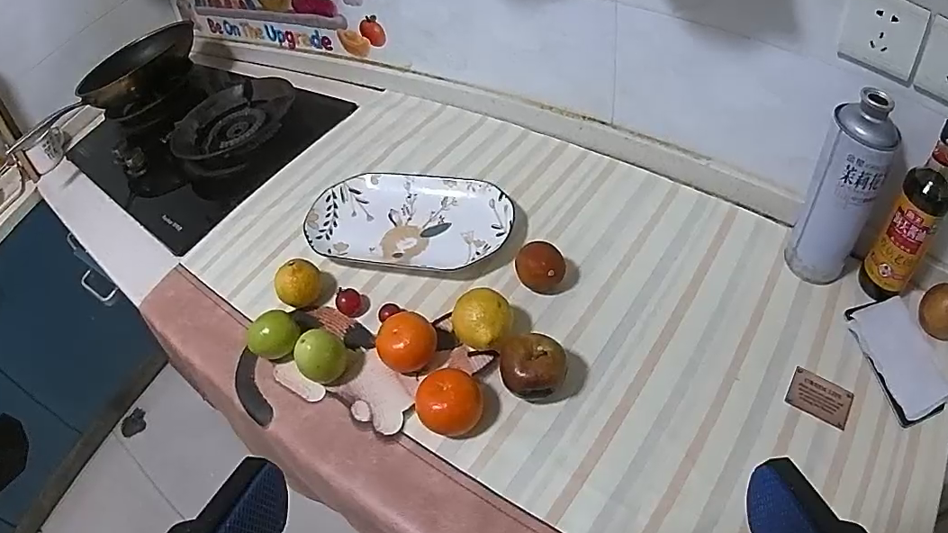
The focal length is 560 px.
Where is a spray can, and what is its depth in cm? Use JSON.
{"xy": [853, 168], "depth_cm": 48.0}
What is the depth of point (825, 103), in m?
0.535
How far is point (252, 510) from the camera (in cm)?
9.9
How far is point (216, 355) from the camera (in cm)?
61.3
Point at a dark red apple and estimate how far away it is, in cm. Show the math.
Location: (532, 359)
Opposite edges: (499, 366), (565, 366)
Span in pixels = 565 - 499 = 66 px
True span: about 6.3 cm
Depth = focal length * true span / span in pixels = 560 * 6.3 / 66 = 53.5 cm
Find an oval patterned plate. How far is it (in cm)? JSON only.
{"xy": [402, 221], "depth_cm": 71.2}
